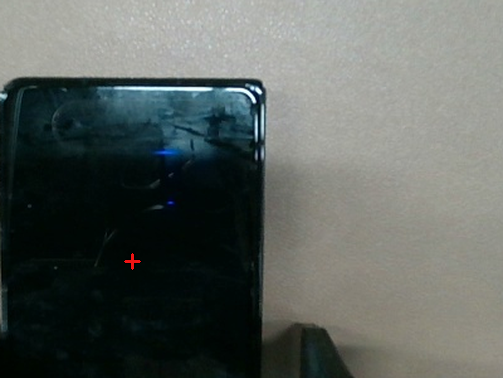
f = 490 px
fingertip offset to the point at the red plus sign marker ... left: 0 cm; up: 4 cm; back: 4 cm
